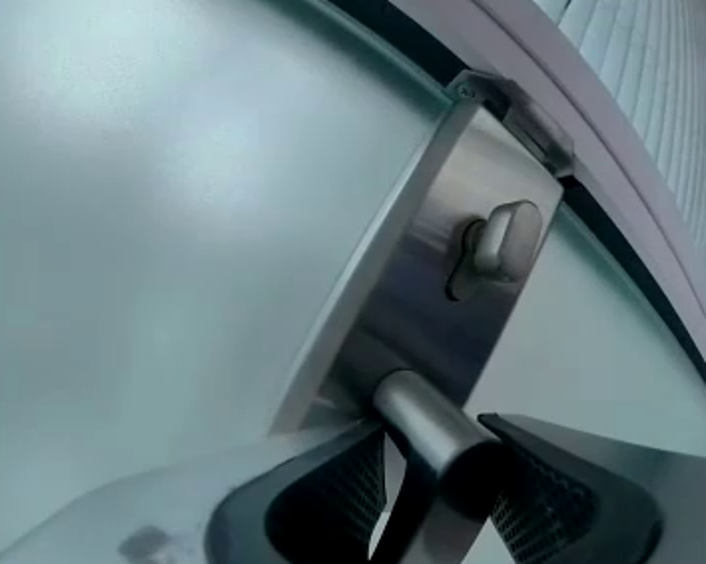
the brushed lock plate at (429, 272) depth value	0.113 meters
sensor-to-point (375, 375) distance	0.115 meters
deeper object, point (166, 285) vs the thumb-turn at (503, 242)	point (166, 285)
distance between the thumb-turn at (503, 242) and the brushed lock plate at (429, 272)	0.030 meters
